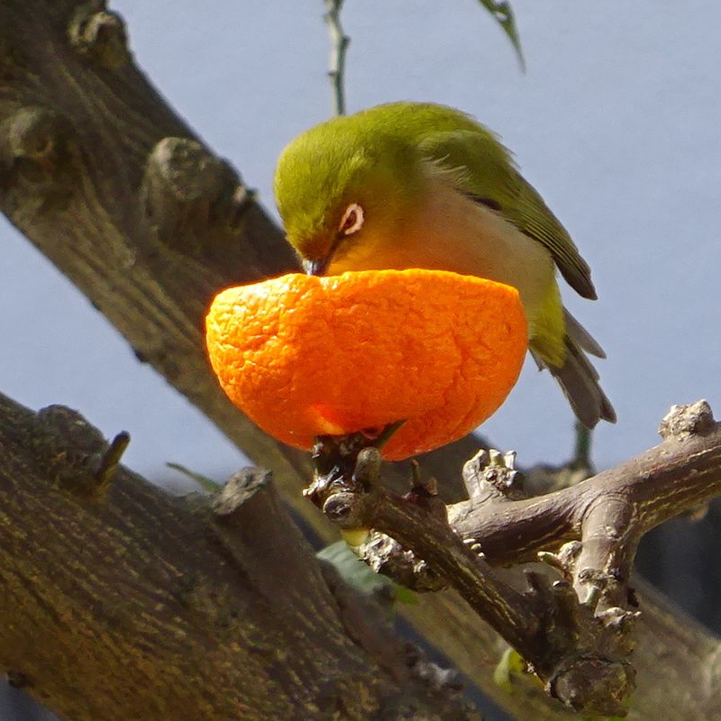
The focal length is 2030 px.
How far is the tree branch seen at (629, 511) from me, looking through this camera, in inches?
19.2
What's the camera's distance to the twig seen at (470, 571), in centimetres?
43.0
